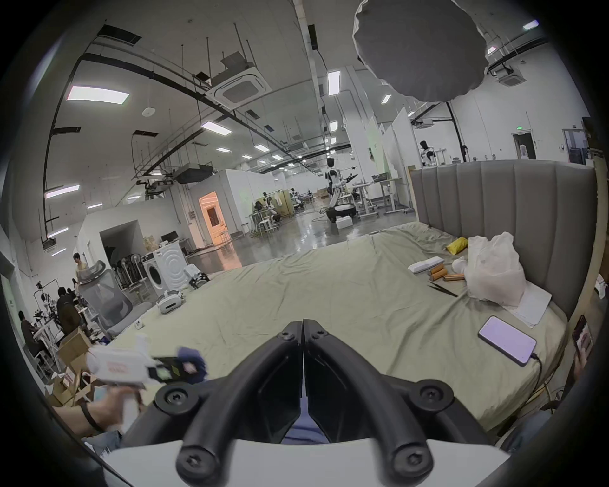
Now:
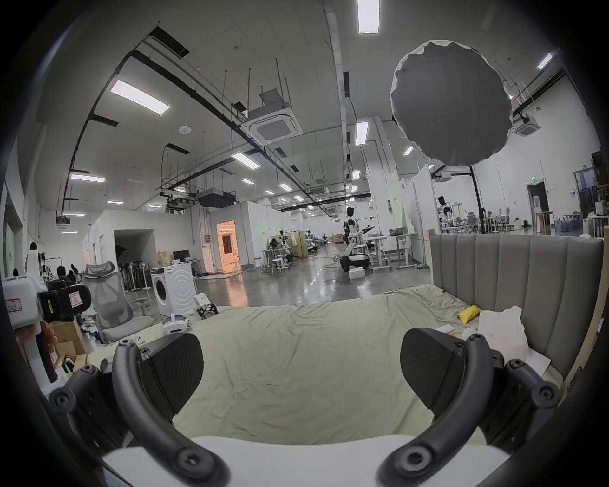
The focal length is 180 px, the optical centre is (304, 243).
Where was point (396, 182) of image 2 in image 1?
[374, 128]
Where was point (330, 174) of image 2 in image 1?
[306, 129]
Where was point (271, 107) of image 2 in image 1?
[234, 70]
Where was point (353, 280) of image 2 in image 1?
[342, 229]
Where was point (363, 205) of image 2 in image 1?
[345, 156]
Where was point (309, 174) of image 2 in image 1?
[285, 132]
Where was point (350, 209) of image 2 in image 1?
[330, 160]
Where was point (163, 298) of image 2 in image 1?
[159, 282]
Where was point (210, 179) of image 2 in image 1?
[184, 155]
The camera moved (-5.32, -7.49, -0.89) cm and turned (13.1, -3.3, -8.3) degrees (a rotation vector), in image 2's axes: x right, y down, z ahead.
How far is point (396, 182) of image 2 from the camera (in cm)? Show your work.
In image 1: (374, 128)
Lens distortion: too large to triangulate
Depth ≈ 369.3 cm
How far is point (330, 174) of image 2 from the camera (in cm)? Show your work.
In image 1: (306, 129)
Lens distortion: too large to triangulate
Depth ≈ 799.7 cm
